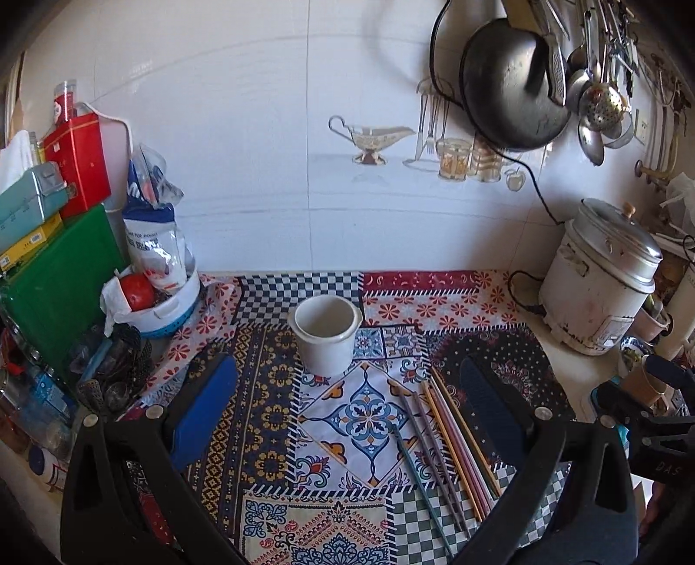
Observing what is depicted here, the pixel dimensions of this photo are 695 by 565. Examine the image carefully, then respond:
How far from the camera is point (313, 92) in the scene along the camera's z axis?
0.322 meters

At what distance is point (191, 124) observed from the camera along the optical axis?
32.9 cm

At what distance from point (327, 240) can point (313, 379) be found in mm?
244

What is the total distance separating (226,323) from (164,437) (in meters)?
0.431

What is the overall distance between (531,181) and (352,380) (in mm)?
495

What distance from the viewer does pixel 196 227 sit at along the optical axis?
1.461ft

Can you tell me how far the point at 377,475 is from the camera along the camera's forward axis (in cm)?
26.4

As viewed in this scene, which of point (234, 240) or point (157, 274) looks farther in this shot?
point (234, 240)

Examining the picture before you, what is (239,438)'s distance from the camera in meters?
0.290

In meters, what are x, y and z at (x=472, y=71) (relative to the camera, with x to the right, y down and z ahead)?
(0.175, -0.292, 0.258)

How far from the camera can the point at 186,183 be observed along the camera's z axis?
1.281 feet

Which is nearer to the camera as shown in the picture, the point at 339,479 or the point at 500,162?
the point at 339,479

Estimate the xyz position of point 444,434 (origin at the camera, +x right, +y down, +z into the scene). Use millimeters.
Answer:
(131, 210, 301)

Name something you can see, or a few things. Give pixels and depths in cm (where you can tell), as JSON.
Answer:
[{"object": "black pan", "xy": [513, 83], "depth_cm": 24.4}, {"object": "rice cooker", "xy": [604, 278]}, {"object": "patterned patchwork cloth", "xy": [269, 413], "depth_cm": 32.7}, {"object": "flour bag", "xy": [157, 244], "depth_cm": 32.5}, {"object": "white bowl", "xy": [161, 313], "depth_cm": 34.4}, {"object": "white ceramic cup", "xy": [326, 333]}]

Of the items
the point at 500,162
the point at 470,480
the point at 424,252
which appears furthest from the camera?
the point at 424,252

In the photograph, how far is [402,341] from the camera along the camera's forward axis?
1.438ft

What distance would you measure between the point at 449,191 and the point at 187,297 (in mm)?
488

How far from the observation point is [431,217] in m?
0.459
